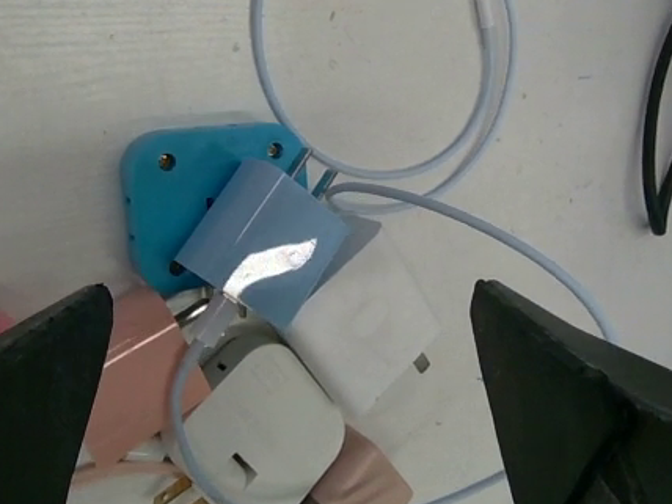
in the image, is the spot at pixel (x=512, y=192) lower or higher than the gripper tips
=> higher
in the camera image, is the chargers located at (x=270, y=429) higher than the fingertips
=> no
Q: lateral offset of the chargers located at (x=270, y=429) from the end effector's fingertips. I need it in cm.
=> left 1.3 cm
